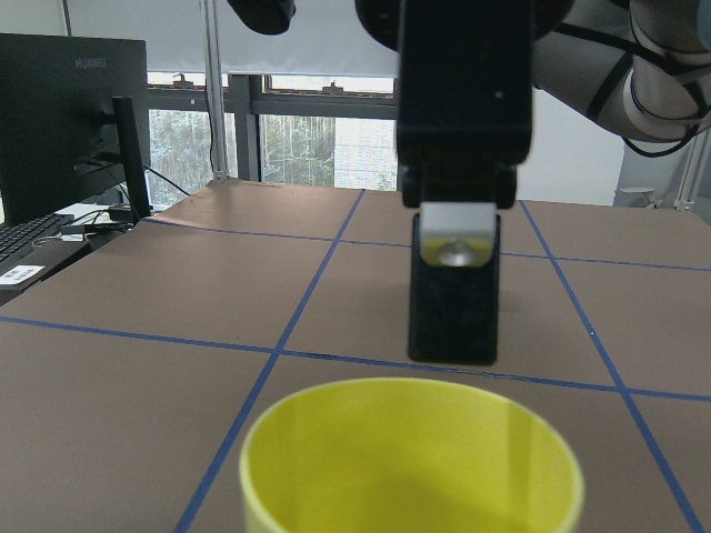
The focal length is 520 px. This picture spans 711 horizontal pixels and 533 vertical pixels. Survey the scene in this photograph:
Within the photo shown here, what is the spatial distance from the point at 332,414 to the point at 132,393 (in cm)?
46.9

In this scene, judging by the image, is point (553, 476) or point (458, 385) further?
point (458, 385)

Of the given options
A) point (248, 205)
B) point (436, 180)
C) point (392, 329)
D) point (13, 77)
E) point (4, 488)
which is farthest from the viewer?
point (248, 205)

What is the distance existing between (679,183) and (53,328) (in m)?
1.388

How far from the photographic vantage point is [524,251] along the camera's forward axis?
0.971 m

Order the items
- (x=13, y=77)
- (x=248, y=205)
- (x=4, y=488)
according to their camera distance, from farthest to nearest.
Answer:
(x=248, y=205) → (x=13, y=77) → (x=4, y=488)

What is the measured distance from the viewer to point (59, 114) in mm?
959

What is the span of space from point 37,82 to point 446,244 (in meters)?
1.028

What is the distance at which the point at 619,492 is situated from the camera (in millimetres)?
443

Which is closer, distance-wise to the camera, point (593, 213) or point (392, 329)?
point (392, 329)

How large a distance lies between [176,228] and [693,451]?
2.928ft

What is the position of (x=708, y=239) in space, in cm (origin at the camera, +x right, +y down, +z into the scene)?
(74.1, -6.2, 107.9)

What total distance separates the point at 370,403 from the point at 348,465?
18mm

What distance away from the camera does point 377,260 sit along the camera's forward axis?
2.963ft

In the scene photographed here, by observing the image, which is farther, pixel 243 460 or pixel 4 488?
pixel 4 488

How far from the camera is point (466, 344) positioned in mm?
117

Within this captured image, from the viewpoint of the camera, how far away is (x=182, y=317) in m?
0.693

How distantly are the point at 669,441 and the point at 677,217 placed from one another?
89.1 centimetres

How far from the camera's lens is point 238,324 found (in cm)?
68.0

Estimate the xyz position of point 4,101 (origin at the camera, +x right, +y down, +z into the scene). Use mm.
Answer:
(-571, -272, 835)

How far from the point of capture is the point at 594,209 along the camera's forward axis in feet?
4.094

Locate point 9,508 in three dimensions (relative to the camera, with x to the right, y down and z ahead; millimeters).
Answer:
(-274, 190, 405)

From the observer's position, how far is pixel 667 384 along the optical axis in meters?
0.593
